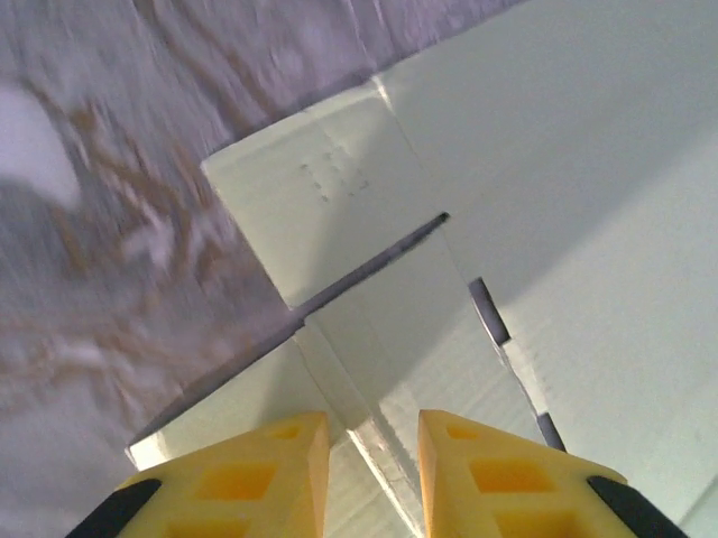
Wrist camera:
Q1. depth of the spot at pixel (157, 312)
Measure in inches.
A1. 3.2 inches

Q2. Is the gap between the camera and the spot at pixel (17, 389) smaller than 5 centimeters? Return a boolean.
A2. false

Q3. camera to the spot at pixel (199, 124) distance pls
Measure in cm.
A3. 8.5 centimeters

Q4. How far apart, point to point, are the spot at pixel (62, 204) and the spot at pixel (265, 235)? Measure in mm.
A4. 36 millimeters

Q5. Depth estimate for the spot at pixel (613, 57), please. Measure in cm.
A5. 14.1 centimeters

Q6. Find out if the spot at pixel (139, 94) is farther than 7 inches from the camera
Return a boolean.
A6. false

